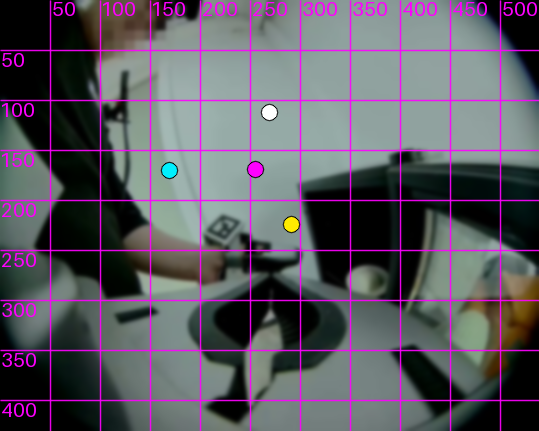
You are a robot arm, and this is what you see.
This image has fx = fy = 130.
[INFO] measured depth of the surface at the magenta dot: 736 mm.
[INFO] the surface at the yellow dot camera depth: 822 mm.
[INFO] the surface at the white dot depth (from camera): 707 mm.
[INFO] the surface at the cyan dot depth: 627 mm.
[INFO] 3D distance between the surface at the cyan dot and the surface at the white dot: 727 mm.
